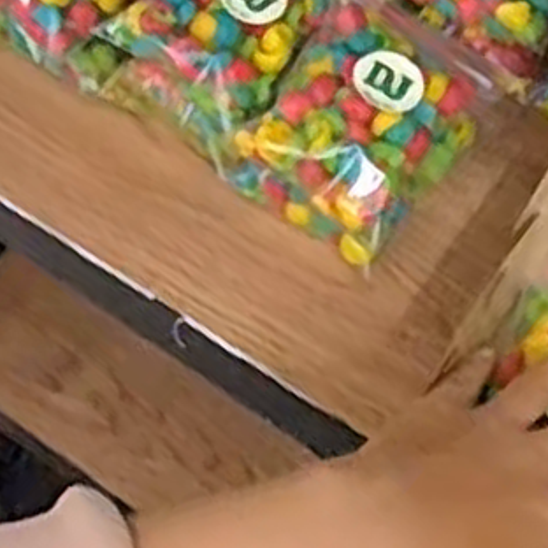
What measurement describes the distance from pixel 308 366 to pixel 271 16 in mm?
153

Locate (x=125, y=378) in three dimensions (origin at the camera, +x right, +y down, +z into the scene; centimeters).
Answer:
(-10.9, 7.6, 89.9)

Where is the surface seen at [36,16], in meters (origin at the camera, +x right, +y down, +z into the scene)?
(-0.106, -0.115, 0.530)

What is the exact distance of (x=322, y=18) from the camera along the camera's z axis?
536 mm

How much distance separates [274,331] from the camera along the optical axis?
0.52 m

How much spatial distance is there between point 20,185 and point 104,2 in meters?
0.09

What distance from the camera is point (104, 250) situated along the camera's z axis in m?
0.54

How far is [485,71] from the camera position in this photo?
0.56 metres

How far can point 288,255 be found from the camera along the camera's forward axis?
529mm

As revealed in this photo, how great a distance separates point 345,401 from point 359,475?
0.12m

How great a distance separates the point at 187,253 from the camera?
0.54 meters

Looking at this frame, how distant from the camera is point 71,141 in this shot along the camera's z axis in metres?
0.55

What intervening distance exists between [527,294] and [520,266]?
0.01m

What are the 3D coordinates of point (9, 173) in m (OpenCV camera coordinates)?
(-0.123, -0.047, 0.555)

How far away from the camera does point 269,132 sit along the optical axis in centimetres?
49.8

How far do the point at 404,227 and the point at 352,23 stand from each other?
0.306 ft

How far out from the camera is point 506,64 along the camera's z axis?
576mm
